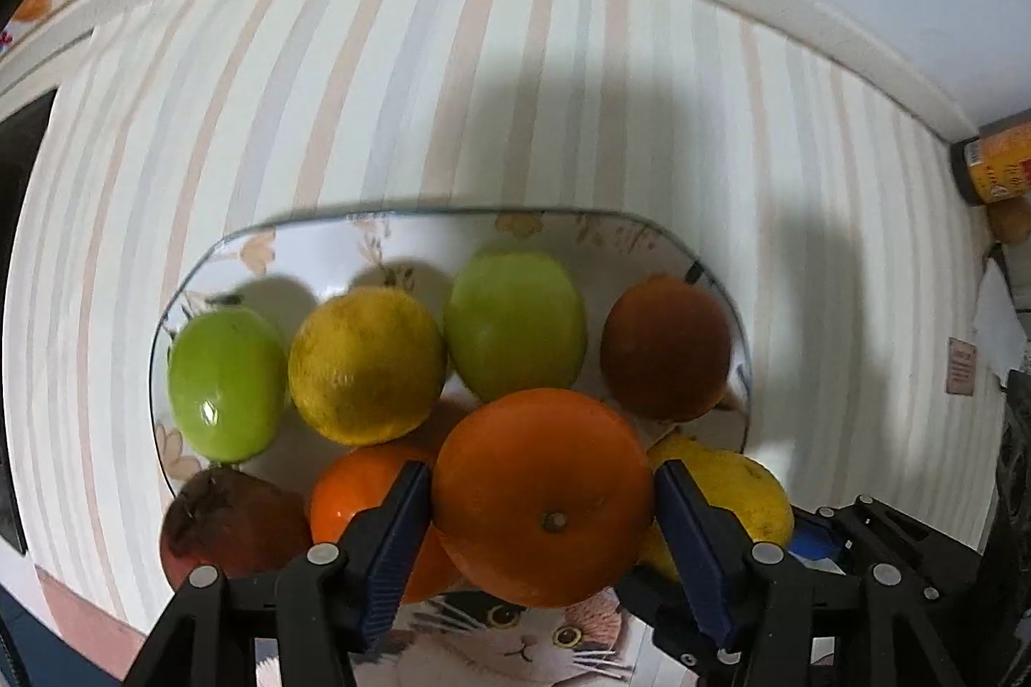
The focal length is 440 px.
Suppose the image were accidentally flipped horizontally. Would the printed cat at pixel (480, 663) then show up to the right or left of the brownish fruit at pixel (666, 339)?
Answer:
right
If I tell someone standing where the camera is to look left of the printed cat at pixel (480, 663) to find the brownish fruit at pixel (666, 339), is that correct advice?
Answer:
no
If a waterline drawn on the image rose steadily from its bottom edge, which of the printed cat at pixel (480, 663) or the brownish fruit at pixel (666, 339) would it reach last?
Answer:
the brownish fruit
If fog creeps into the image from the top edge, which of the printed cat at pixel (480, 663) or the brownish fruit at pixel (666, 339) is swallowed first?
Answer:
the brownish fruit
